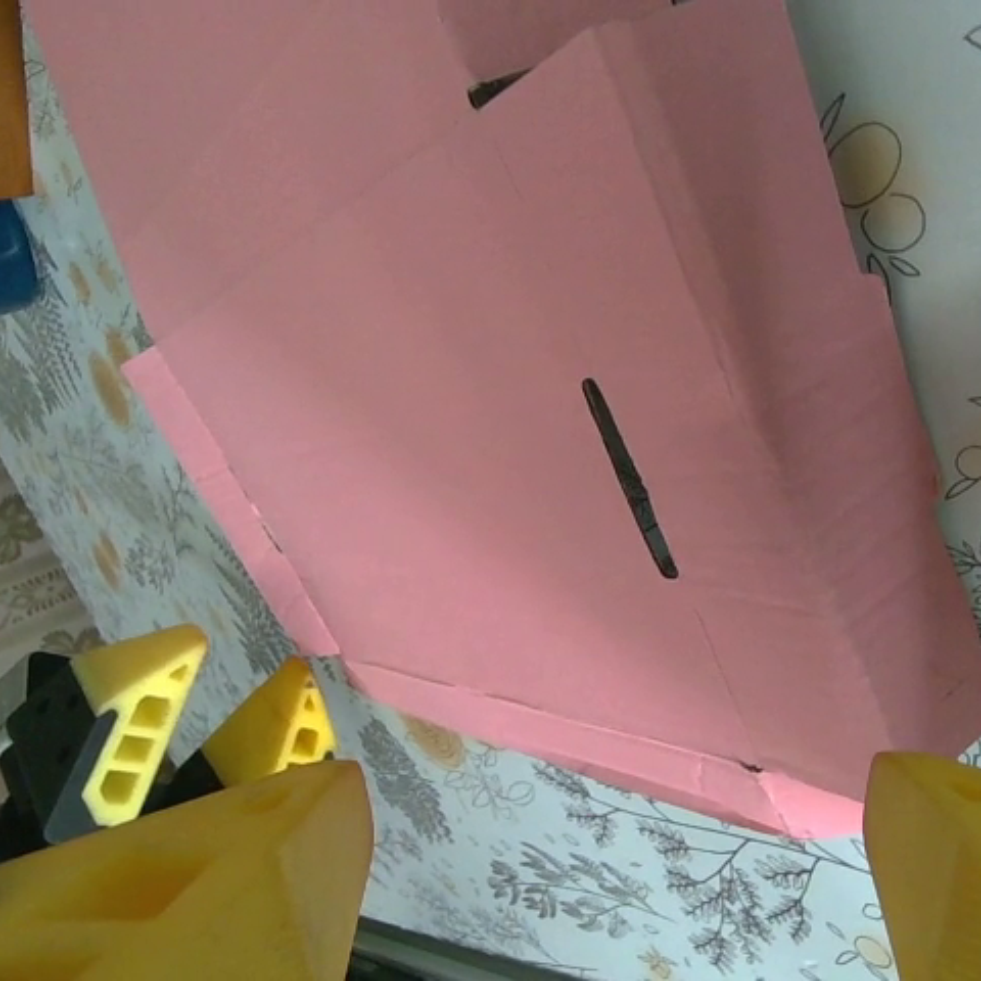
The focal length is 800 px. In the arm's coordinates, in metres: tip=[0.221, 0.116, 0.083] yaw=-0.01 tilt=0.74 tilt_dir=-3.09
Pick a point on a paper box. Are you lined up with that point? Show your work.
Paper box: pixel (624, 229)
Where the gripper would land if lowered straight down: (804, 625)
Error right in the picture ~ -0.027 m
Error up in the picture ~ 0.057 m
Picture right, in the arm's axes = (cos(yaw), sin(yaw)) = (cos(-0.01), sin(-0.01)) = (1.000, -0.010)
Picture up, in the arm's axes = (-sin(yaw), cos(yaw)) = (0.010, 1.000)
Move = error right * picture right + error up * picture up = -0.027 * (1.000, -0.010) + 0.057 * (0.010, 1.000) = (-0.026, 0.057) m
Target = tip + move = (0.221, 0.116) + (-0.026, 0.057) = (0.195, 0.173) m
Distance to move = sqrt((-0.026)**2 + 0.057**2) = 0.063 m
Lined up (within 0.02 m)? 0.063 >= 0.02, so no
